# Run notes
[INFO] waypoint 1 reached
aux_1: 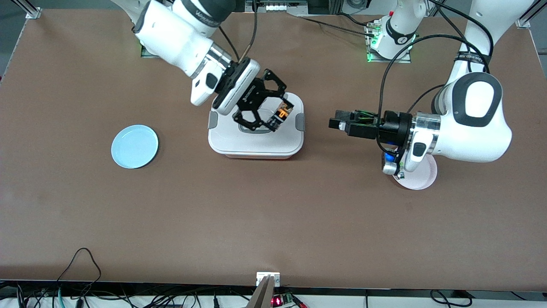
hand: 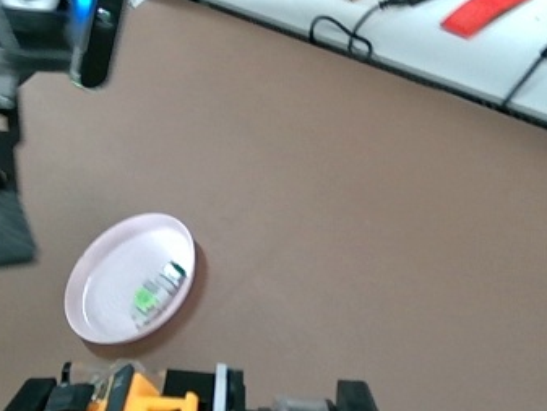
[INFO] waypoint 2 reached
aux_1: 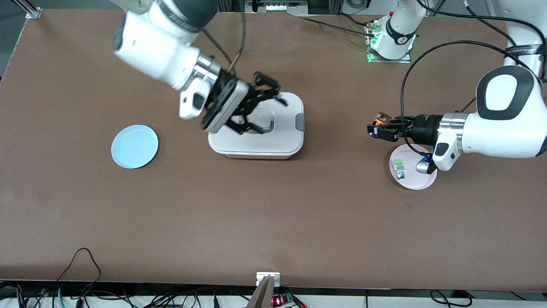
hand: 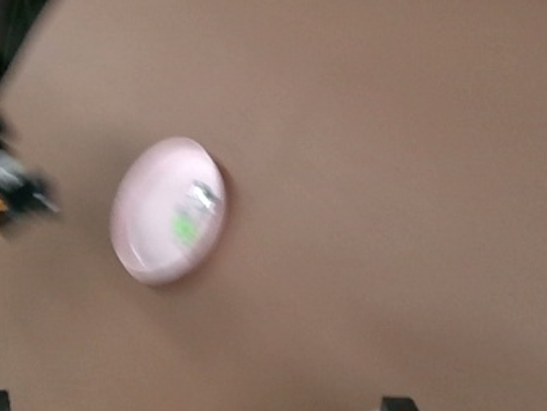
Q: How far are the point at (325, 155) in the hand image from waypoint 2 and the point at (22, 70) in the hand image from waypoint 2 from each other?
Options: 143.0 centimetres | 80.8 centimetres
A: 80.8 centimetres
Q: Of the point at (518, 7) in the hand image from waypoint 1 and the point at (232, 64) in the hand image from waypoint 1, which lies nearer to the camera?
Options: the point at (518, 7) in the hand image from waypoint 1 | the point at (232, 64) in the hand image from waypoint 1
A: the point at (518, 7) in the hand image from waypoint 1
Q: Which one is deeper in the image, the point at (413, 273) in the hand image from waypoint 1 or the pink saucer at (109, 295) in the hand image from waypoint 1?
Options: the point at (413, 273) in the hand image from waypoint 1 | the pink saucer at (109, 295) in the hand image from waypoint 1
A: the pink saucer at (109, 295) in the hand image from waypoint 1
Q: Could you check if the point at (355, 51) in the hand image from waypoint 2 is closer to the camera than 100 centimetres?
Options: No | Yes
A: Yes
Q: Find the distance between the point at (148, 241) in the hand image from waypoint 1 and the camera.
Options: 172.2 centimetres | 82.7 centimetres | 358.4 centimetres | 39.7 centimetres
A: 82.7 centimetres
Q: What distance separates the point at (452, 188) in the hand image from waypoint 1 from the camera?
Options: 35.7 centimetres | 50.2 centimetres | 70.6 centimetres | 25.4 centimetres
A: 70.6 centimetres
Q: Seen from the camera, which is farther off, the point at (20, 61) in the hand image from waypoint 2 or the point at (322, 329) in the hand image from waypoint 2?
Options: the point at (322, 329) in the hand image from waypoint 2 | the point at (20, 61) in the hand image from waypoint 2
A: the point at (20, 61) in the hand image from waypoint 2
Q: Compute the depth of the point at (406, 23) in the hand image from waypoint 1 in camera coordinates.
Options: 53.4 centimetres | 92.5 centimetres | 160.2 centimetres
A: 92.5 centimetres
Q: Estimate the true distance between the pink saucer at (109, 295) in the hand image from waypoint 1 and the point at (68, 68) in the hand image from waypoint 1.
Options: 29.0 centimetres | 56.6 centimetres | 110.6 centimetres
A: 56.6 centimetres
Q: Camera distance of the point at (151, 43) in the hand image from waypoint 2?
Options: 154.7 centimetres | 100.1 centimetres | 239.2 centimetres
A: 100.1 centimetres
